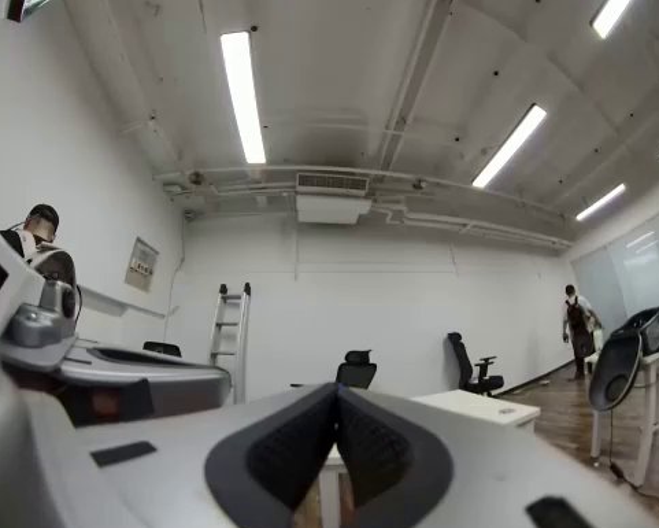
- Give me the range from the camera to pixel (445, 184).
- 311 cm
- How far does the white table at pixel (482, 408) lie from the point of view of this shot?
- 62 cm
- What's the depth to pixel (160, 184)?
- 234 cm
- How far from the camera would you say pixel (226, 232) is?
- 309 cm
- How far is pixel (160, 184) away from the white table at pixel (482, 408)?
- 384 cm
